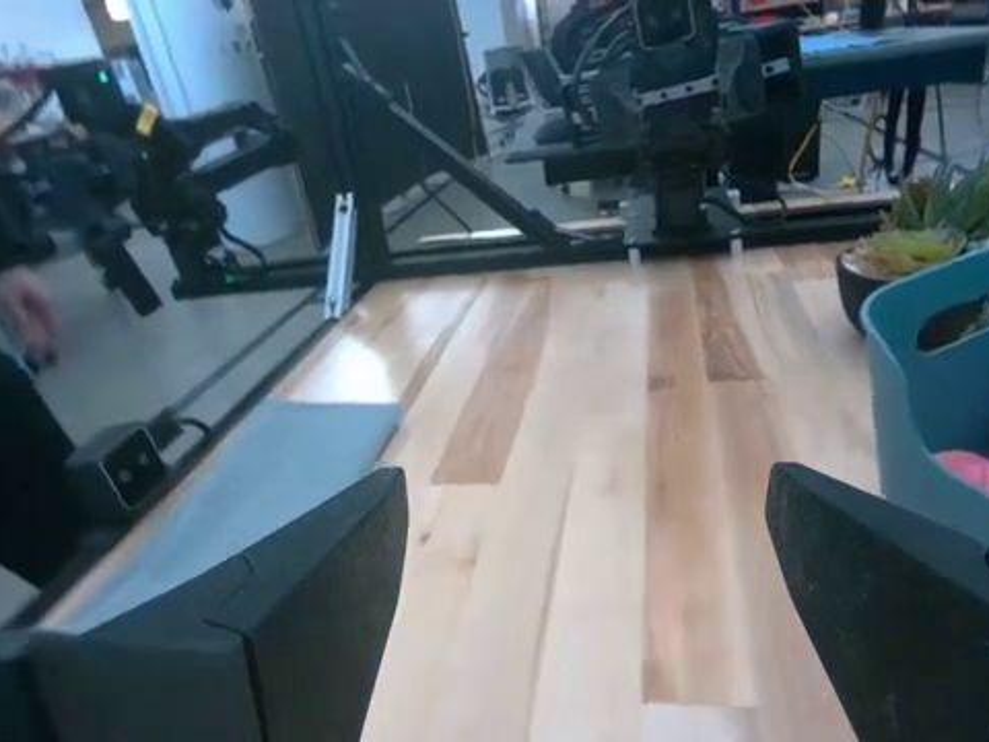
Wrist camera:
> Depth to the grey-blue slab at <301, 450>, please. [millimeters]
The grey-blue slab at <301, 450> sits about 452 mm away.
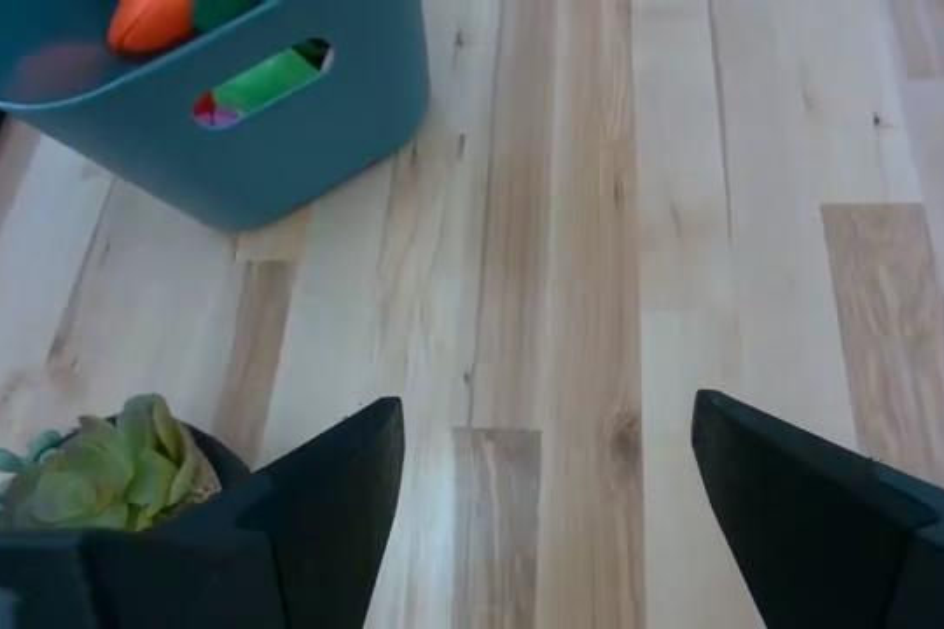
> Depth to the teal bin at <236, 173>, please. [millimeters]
The teal bin at <236, 173> sits about 261 mm away.
